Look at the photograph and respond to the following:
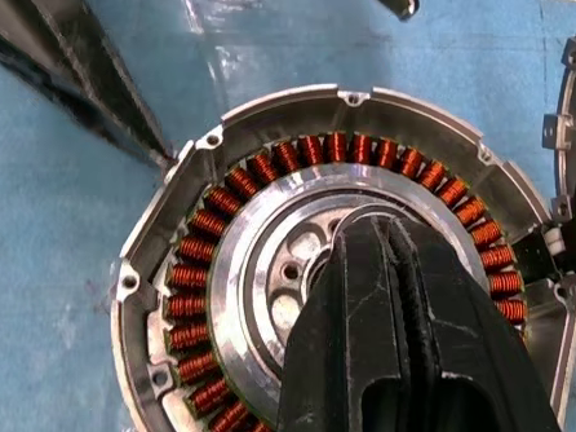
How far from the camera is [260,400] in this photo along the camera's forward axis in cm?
9.8

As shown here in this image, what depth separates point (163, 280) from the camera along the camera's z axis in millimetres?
110

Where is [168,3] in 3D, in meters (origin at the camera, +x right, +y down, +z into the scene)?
(-0.039, -0.069, 0.163)

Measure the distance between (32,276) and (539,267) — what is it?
0.119 meters

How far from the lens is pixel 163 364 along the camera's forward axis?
10.4 cm

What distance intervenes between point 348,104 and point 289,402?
0.074 metres

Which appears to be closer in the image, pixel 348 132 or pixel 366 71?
pixel 348 132

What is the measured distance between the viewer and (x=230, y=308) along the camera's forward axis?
4.11 inches

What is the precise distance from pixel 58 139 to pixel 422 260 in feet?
0.357

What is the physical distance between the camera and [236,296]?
10.5cm

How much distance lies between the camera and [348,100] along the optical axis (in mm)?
117

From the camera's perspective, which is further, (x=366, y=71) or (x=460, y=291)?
(x=366, y=71)

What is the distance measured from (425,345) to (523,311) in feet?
0.200

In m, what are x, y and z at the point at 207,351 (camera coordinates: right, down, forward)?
(-0.016, 0.027, 0.105)

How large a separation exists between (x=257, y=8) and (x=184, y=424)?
0.127 m

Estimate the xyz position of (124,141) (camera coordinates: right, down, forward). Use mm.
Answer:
(-29, -13, 91)

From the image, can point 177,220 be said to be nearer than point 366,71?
Yes

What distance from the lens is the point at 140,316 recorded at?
0.347ft

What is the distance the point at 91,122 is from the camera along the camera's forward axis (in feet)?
0.303

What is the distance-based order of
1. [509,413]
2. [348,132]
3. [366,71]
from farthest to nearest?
[366,71]
[348,132]
[509,413]

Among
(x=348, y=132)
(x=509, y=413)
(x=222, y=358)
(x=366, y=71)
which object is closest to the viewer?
(x=509, y=413)

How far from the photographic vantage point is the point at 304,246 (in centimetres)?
10.9

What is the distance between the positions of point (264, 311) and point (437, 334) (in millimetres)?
47
